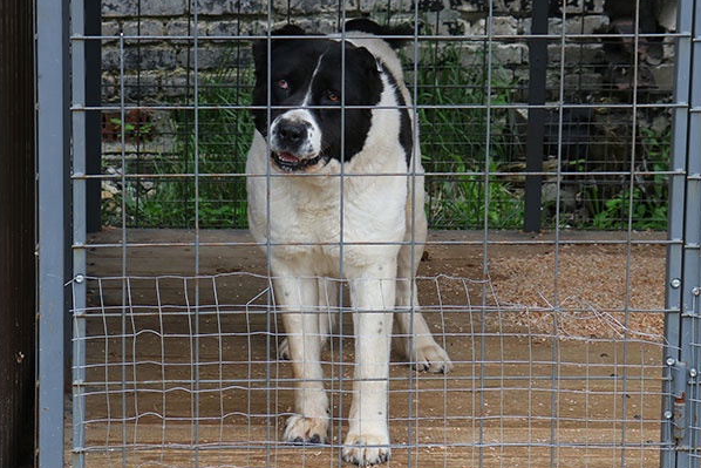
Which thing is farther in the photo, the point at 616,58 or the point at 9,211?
the point at 616,58

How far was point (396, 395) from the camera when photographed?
397cm

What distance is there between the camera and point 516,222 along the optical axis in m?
6.80

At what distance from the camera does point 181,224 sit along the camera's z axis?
663cm

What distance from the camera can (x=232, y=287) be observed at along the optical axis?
5.21 meters

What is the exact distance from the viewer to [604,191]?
7259mm

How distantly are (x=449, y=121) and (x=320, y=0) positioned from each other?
107cm

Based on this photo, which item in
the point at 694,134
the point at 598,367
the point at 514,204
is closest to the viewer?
the point at 694,134

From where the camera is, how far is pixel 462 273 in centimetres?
554

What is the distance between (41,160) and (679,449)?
1603mm

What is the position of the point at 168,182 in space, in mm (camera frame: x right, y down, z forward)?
(-1027, -291, 6773)

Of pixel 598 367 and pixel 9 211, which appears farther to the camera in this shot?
pixel 598 367

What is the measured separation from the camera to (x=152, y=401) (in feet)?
12.2

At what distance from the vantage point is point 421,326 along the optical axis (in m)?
4.29

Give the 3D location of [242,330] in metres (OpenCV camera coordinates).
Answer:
(-0.43, 0.38, 4.81)

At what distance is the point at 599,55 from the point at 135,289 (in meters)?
3.49

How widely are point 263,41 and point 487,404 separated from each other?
133 centimetres

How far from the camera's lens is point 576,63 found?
7.00 meters

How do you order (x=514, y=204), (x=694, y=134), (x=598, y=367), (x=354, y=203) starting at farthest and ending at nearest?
1. (x=514, y=204)
2. (x=598, y=367)
3. (x=354, y=203)
4. (x=694, y=134)

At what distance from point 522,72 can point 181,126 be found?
7.03 feet

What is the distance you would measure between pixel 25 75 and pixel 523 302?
7.94 feet

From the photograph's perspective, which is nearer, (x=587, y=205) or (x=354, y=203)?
(x=354, y=203)

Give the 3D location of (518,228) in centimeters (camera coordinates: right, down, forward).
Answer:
(94, -3, 674)
